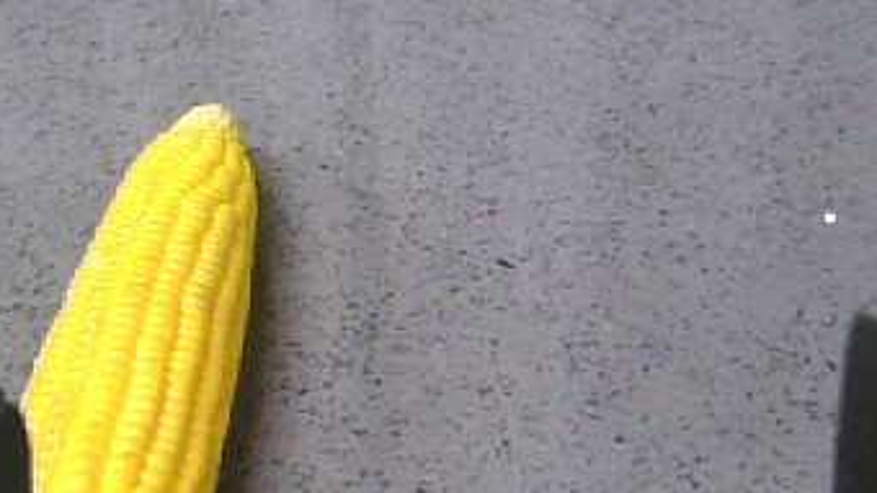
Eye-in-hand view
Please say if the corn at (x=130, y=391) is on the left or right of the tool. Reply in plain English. The lateral correction needed for the corn at (x=130, y=391) is to the left.
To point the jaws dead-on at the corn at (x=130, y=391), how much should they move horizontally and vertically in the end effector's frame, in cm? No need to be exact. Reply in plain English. The in-plane displacement from the gripper axis to the corn at (x=130, y=391) amounts to 7 cm left and 10 cm down.
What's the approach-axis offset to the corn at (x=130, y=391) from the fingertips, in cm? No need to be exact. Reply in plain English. Along where the gripper points, the separation between its tips and the corn at (x=130, y=391) is 16 cm.
